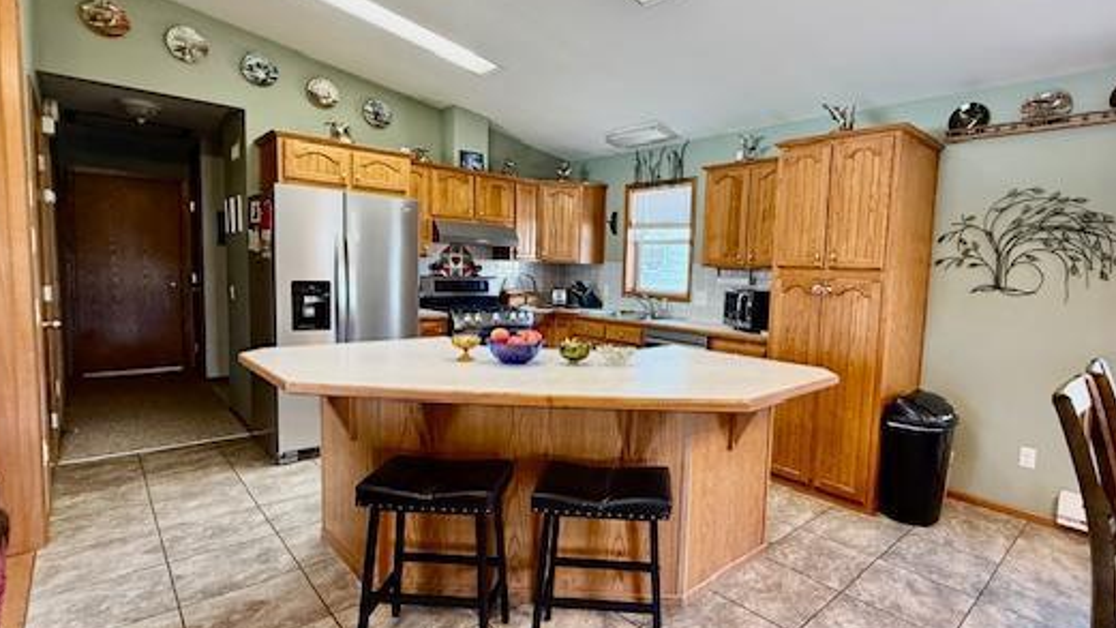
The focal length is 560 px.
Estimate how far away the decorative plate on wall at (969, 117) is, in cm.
315.0
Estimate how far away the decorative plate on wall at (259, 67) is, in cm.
403.9
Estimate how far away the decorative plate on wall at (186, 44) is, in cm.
377.1
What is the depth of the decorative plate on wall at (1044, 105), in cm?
290.8
